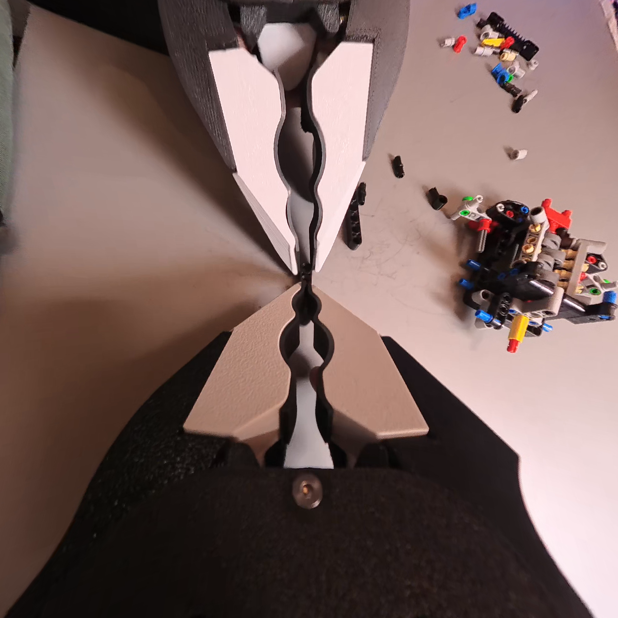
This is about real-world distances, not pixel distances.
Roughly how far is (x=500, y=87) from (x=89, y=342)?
0.374 meters

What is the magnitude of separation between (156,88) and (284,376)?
22.3 centimetres

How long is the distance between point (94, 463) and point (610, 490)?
12.23 inches

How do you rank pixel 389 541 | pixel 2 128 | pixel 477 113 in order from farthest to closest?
pixel 477 113 → pixel 2 128 → pixel 389 541

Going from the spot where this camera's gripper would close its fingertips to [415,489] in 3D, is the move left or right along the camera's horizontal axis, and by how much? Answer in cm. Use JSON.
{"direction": "right", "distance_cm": 2.0}

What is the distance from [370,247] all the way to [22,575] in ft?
0.808

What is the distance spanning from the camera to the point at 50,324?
140 mm

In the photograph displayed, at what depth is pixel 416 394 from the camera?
73 millimetres

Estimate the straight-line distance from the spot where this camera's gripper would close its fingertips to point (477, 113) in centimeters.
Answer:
22.0

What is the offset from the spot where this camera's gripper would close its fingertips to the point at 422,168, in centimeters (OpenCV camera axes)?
(8.8, -9.5, 4.8)

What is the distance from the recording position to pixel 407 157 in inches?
7.90

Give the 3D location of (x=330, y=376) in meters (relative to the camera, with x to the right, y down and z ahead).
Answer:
(0.006, 0.020, 0.078)

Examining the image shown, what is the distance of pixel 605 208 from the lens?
0.221 m

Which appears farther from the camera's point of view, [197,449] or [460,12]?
[460,12]

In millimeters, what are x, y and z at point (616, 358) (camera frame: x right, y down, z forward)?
(228, 37, 192)

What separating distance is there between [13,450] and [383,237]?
9.35 inches

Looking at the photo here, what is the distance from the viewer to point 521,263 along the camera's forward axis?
0.154m

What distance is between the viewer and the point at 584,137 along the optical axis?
0.235m

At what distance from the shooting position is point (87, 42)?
0.583ft

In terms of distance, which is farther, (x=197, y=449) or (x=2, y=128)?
(x=2, y=128)

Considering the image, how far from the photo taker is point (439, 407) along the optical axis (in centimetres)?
6.9

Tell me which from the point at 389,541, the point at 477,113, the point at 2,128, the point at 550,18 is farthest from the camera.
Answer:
the point at 550,18

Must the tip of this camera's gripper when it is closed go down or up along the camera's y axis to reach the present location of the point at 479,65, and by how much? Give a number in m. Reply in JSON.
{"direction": "up", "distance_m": 0.205}

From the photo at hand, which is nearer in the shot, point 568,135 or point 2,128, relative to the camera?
point 2,128

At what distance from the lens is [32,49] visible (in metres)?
0.171

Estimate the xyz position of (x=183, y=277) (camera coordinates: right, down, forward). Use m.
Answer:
(-0.076, -0.019, 0.156)

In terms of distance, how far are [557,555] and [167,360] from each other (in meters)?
0.258
